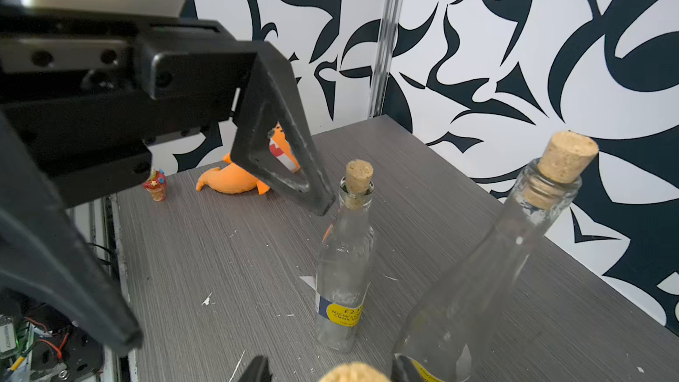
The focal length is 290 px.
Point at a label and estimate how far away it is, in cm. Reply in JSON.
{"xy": [346, 316], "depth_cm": 32.1}
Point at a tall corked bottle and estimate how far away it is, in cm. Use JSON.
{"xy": [454, 317], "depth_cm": 23.4}
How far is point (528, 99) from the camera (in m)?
0.558
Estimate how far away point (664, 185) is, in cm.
43.3
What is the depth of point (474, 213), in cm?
60.7
